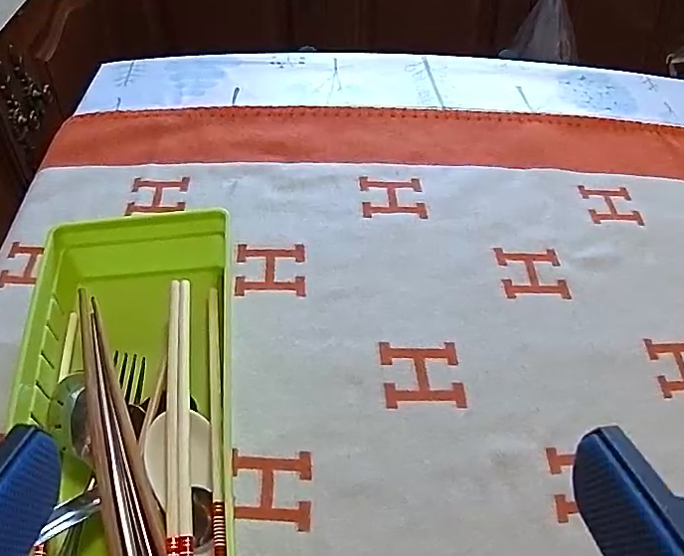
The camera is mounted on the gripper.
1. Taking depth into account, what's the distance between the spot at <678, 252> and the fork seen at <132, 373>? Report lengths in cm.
39.1 centimetres
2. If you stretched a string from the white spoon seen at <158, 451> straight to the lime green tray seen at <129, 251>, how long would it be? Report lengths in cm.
14.6 centimetres
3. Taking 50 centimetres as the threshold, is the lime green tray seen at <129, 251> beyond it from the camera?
no
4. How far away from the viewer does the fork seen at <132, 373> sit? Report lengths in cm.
31.2 centimetres
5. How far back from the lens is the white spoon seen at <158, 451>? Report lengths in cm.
28.7 centimetres
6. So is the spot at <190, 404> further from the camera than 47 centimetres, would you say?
no
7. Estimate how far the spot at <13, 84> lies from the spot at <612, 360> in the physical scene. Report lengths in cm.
65.1 centimetres
